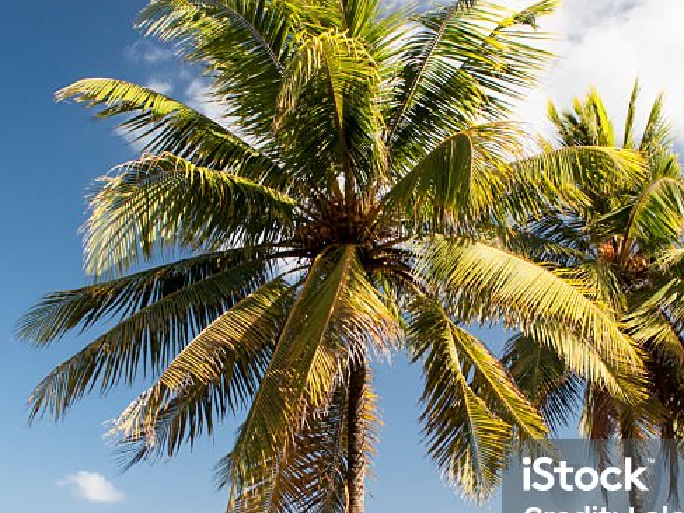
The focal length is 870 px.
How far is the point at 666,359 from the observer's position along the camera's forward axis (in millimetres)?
11857

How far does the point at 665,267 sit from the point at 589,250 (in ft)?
3.52

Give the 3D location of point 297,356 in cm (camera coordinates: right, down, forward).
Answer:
(-39, 89, 762)

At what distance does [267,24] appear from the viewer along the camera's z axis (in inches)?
358

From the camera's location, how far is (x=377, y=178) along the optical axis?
9.13m

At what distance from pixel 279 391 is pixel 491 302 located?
2.34 meters

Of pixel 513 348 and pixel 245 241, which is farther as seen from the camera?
pixel 513 348

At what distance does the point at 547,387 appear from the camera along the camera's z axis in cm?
1251

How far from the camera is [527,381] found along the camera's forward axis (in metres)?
12.1

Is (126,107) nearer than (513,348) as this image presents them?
Yes

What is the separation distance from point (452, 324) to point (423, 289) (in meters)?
0.55

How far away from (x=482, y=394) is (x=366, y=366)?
4.24 feet

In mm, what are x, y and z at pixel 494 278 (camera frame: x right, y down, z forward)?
(1471, 214, 8335)

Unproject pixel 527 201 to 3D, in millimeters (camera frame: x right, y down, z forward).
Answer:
(2105, -619, 9841)

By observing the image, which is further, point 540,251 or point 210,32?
point 540,251

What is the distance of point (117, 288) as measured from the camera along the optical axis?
9.69 m

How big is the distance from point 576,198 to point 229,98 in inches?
158

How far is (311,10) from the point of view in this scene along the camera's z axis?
9054 mm

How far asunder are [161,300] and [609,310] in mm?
5213

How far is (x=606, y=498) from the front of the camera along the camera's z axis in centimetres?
1333

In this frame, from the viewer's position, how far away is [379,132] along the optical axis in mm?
8957
